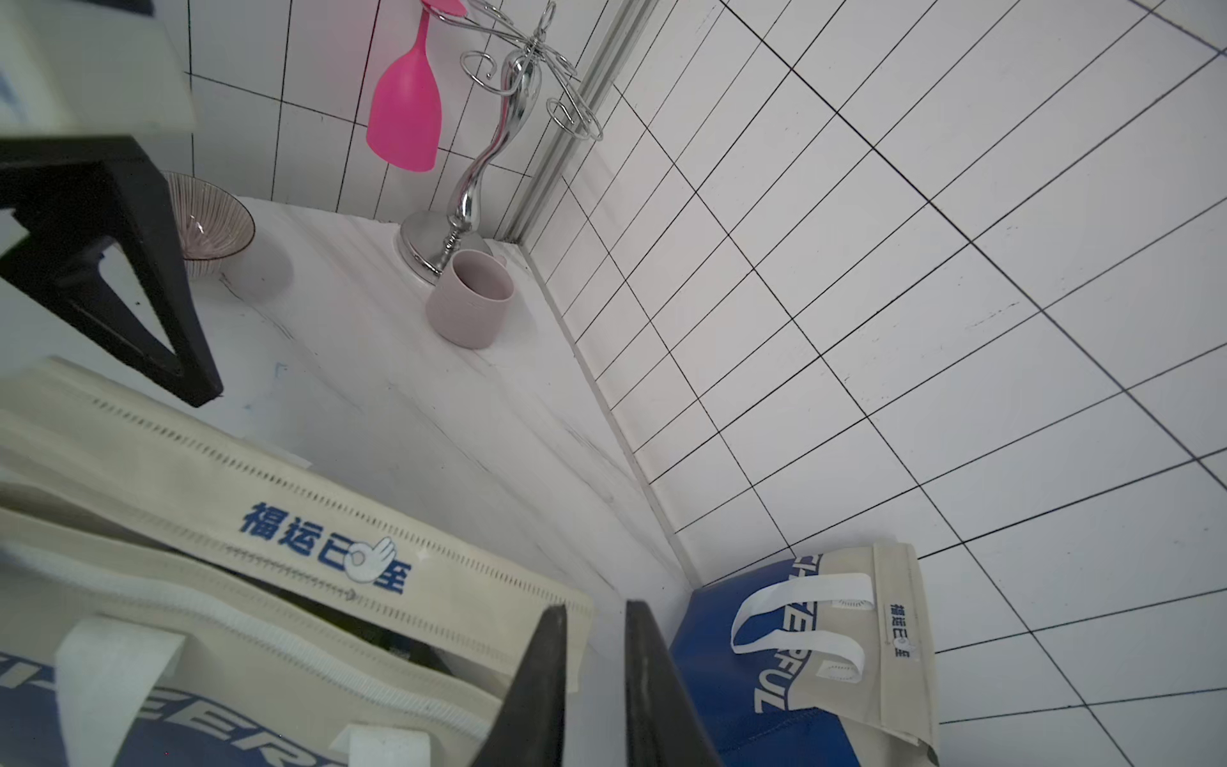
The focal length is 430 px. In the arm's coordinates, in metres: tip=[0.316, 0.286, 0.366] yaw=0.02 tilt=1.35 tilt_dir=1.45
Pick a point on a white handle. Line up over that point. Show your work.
White handle: pixel (845, 589)
Spot straight below the gripper: (455, 716)
Gap right in the picture ≈ 0.357 m
Gap up in the picture ≈ 0.144 m
Picture right, in the arm's axes = (cos(yaw), sin(yaw)) = (cos(0.02), sin(0.02)) = (1.000, 0.020)
Picture up, in the arm's axes = (-sin(yaw), cos(yaw)) = (-0.020, 1.000)
Move = gap right · picture right + gap up · picture up = 0.357 · (1.000, 0.020) + 0.144 · (-0.020, 1.000) = (0.354, 0.151) m
Target = tip + move = (0.316, 0.286) + (0.354, 0.151) = (0.670, 0.437) m
Length of the move = √(0.354² + 0.151²) = 0.385 m
Already lined up (within 0.02 m)? 0.385 ≥ 0.02, so no
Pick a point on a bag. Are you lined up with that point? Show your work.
Bag: pixel (802, 643)
Spot straight below the gripper: (455, 716)
Gap right in the picture ≈ 0.313 m
Gap up in the picture ≈ 0.101 m
Picture right, in the arm's axes = (cos(yaw), sin(yaw)) = (cos(0.02), sin(0.02)) = (1.000, 0.020)
Picture up, in the arm's axes = (-sin(yaw), cos(yaw)) = (-0.020, 1.000)
Move = gap right · picture right + gap up · picture up = 0.313 · (1.000, 0.020) + 0.101 · (-0.020, 1.000) = (0.311, 0.107) m
Target = tip + move = (0.316, 0.286) + (0.311, 0.107) = (0.627, 0.393) m
Length of the move = √(0.311² + 0.107²) = 0.329 m
Lined up (within 0.02 m)? 0.329 ≥ 0.02, so no
